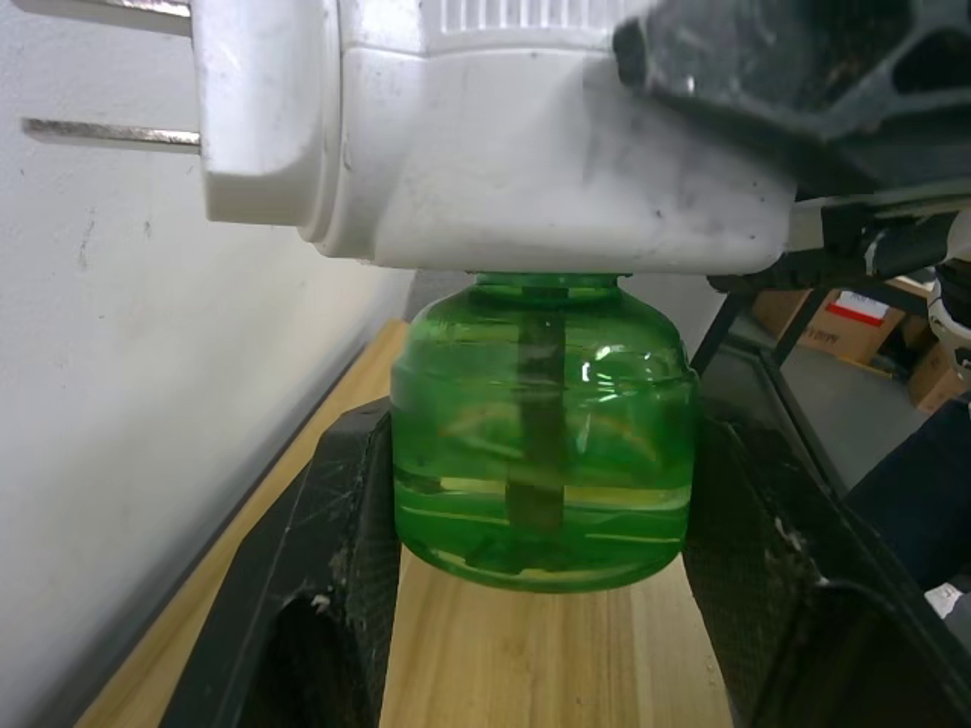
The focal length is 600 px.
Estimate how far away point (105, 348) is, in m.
0.227
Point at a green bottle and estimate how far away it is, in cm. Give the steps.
Position in the image: (543, 410)
Opposite edges: (393, 432), (694, 432)
Size in the image = 694 - 393 = 301 px
Actual size ~ 3.8 cm
Distance = focal length * actual size / size in the image = 600 * 3.8 / 301 = 7.6 cm
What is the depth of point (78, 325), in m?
0.211
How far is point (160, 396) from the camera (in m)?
0.269
